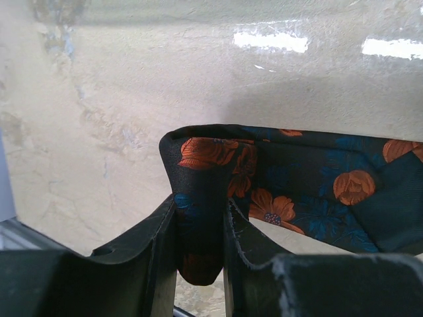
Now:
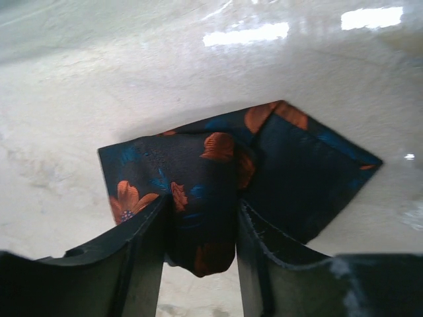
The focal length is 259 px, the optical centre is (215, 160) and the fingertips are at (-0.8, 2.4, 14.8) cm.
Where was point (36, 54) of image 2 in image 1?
[155, 21]
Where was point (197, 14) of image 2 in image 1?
[355, 14]
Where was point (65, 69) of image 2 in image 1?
[185, 40]
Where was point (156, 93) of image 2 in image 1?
[285, 79]
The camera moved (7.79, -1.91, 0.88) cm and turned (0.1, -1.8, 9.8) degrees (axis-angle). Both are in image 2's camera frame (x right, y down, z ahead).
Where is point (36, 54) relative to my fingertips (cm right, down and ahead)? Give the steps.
In image 1: (155, 21)
Lens distortion: small
With the camera's turn undone = (155, 21) rotated by (-0.1, 1.8, -9.8) degrees = (141, 34)
Disparity in x = 141 - 36 = 105 px
Pixels from centre = 141 - 215 = -74 px
Depth = (focal length * move right - pixels from centre * move ahead) / disparity = (259 * 7.79 - (-74) * 0.88) / 105 = (2017.61 - (-65.12)) / 105 = 2082.73 / 105 = 19.8 cm
Right of the camera ~ -14.0 cm
Down from the camera ~ -8.3 cm
Offset = (right, down, depth) - fingertips = (-14.0, -8.3, 19.8) - (-0.8, 2.4, 14.8) = (-13.2, -10.7, 5.0) cm
Between the fingers? no
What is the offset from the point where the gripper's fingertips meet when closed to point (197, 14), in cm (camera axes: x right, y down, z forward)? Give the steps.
In image 1: (355, 14)
Lens distortion: small
With the camera's turn undone = (355, 14) rotated by (-0.1, 1.8, -9.8) degrees = (338, -10)
Disparity in x = 338 - 197 = 141 px
Pixels from centre = 338 - 215 = 123 px
Depth = (focal length * move right - pixels from centre * move ahead) / disparity = (259 * 7.79 - 123 * 0.88) / 141 = (2017.61 - 108.24) / 141 = 1909.37 / 141 = 13.5 cm
Right of the camera = (x - centre x) * depth / focal length = (197 - 215) * 13.5 / 259 = -0.9 cm
Down from the camera = (y - centre y) * depth / focal length = (14 - 160) * 13.5 / 259 = -7.6 cm
Offset = (right, down, depth) - fingertips = (-0.9, -7.6, 13.5) - (-0.8, 2.4, 14.8) = (-0.1, -10.0, -1.3) cm
Between the fingers? no
